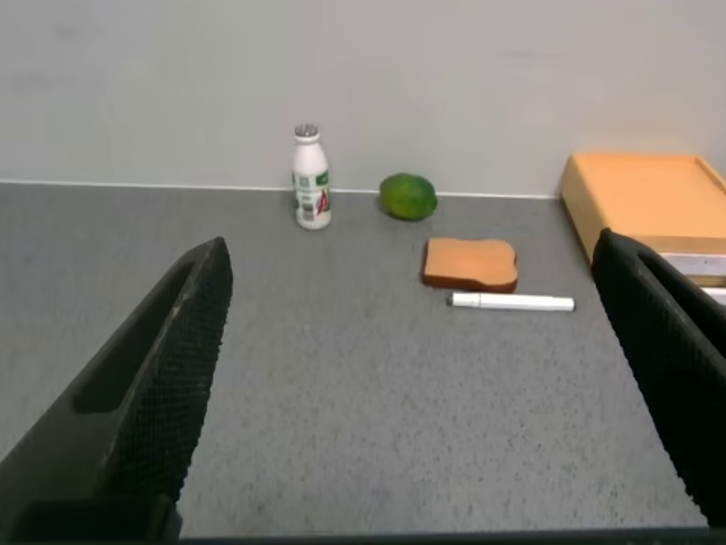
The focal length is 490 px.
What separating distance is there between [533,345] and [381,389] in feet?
0.58

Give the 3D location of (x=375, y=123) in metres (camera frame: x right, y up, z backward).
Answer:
(0.019, 0.219, -0.717)

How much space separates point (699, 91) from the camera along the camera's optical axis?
0.65 meters

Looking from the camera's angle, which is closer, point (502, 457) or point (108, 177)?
point (502, 457)

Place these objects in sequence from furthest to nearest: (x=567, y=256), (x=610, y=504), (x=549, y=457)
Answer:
(x=567, y=256) → (x=549, y=457) → (x=610, y=504)

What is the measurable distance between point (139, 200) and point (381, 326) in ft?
1.53

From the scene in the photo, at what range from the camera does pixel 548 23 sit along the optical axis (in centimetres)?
61.9

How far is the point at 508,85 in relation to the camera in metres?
0.67

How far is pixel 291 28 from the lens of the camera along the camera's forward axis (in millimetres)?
647

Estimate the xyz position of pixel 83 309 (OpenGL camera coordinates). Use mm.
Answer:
(-336, -45, -592)

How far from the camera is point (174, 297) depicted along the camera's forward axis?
3.75 inches

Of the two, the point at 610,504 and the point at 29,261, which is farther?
the point at 29,261

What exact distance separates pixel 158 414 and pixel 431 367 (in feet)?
1.50

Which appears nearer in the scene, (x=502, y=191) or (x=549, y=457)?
(x=549, y=457)

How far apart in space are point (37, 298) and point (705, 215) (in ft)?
2.76

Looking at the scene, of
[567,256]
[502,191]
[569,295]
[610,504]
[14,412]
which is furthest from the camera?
[502,191]

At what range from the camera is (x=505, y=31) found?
62.9 centimetres

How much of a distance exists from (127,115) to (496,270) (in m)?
0.59

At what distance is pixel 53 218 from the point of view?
74.1cm

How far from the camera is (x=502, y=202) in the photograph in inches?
29.93

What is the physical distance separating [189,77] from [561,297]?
58.9 centimetres

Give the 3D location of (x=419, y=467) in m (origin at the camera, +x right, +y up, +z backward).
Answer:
(0.051, -0.173, -0.433)

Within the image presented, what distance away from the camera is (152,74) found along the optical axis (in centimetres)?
69.8
